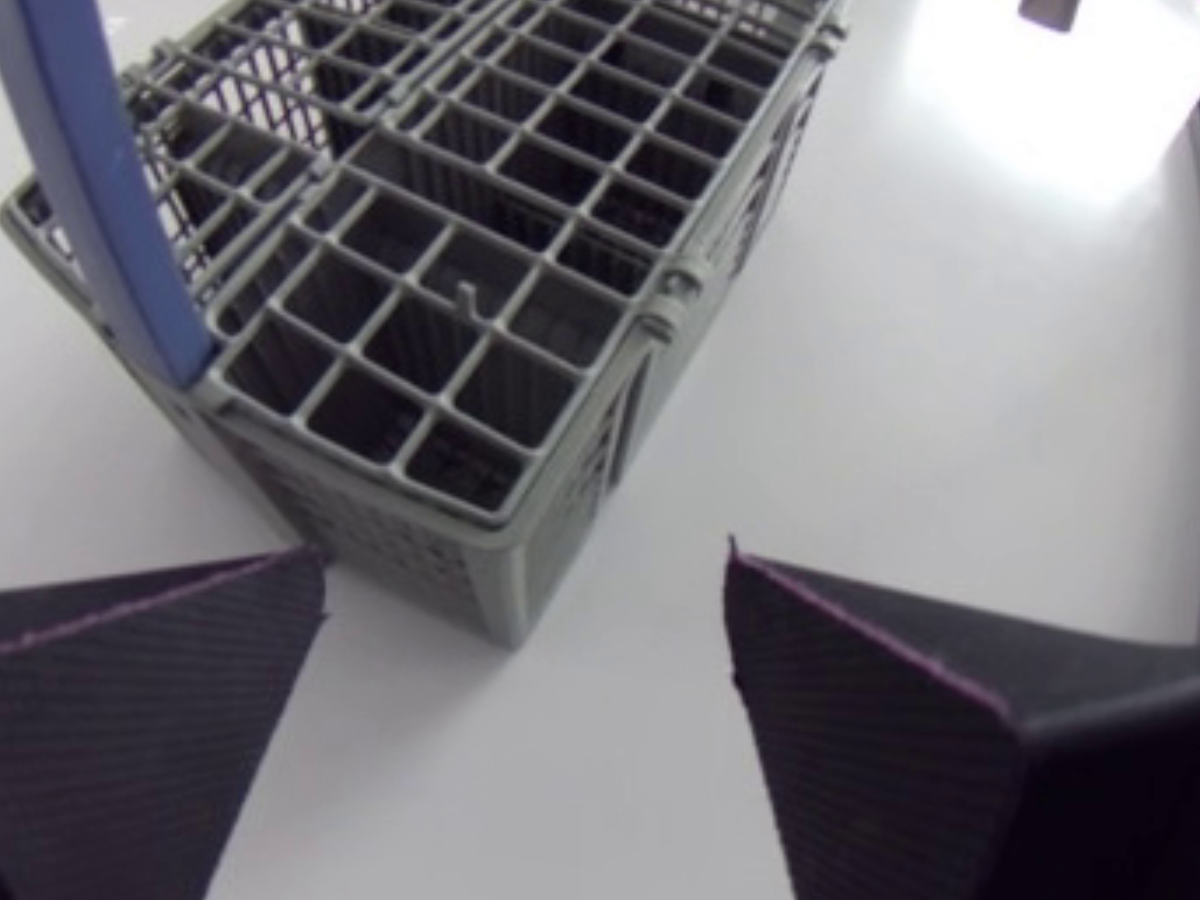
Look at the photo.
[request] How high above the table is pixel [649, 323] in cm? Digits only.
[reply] 12.0
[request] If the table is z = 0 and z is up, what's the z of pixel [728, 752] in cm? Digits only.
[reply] 0.0
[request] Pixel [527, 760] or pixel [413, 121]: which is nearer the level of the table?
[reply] pixel [527, 760]
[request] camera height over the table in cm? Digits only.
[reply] 23.8
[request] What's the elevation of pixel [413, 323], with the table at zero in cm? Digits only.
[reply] 11.4
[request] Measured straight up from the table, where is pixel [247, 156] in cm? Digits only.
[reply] 11.8
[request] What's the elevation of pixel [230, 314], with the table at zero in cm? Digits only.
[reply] 11.9
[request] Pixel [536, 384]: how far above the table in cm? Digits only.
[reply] 11.5
